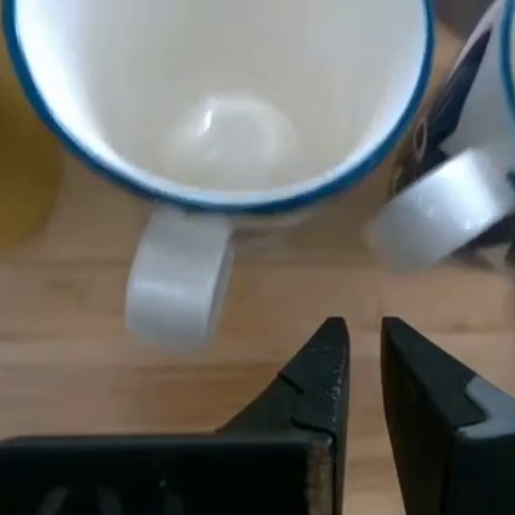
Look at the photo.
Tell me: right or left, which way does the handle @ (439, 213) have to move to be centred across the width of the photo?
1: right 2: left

2: left

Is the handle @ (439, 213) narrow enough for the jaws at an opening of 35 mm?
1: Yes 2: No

1: Yes

